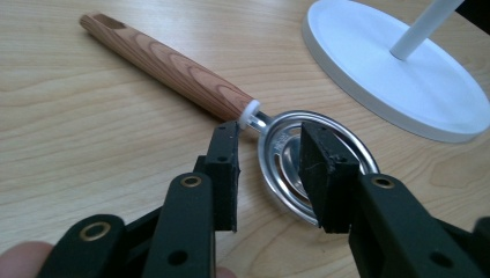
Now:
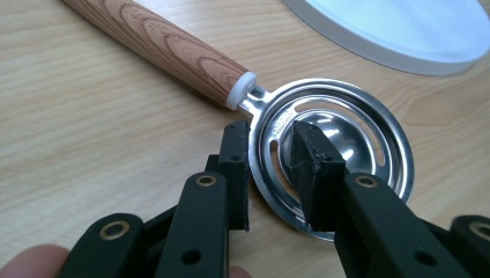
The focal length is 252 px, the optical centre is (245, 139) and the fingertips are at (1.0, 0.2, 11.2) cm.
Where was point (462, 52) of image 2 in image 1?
[470, 125]
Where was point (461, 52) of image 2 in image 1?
[469, 124]
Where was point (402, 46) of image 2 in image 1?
[423, 117]
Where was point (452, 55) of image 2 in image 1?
[462, 126]
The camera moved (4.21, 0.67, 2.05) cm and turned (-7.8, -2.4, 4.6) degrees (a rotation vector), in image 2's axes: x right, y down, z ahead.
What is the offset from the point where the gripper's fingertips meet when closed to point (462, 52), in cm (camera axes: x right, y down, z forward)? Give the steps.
Same point in image 1: (470, 125)
Lens distortion: small
With the camera's turn undone = (470, 125) rotated by (7.8, 2.4, -4.6) degrees = (492, 69)
Shift in x = 492 - 462 = 30 px
Pixels from centre = 492 - 245 = 247 px
Depth = (focal length * move right - pixels from centre * move ahead) / shift = (252 * 4.21 - 247 * 2.05) / 30 = (1060.92 - 506.35) / 30 = 554.57 / 30 = 18.5 cm
Right of the camera: about 16.2 cm
Down from the camera: about -6.4 cm
From the fingertips = (right, down, depth) - fingertips = (16.2, -6.4, 18.5) - (1.0, 0.2, 11.2) = (15.2, -6.6, 7.3) cm
Would closing now pinch that exact spot? no
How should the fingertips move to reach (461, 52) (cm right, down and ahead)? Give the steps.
Same point in image 1: (469, 124)
Lens distortion: small
With the camera's turn undone = (469, 124) rotated by (7.8, 2.4, -4.6) degrees = (491, 68)
Shift in x = 491 - 461 = 30 px
Pixels from centre = 491 - 245 = 246 px
Depth = (focal length * move right - pixels from centre * move ahead) / shift = (252 * 4.21 - 246 * 2.05) / 30 = (1060.92 - 504.3) / 30 = 556.62 / 30 = 18.6 cm
Right of the camera: about 16.2 cm
Down from the camera: about -6.4 cm
From the fingertips = (right, down, depth) - fingertips = (16.2, -6.4, 18.6) - (1.0, 0.2, 11.2) = (15.2, -6.6, 7.4) cm
Would closing now pinch that exact spot? no
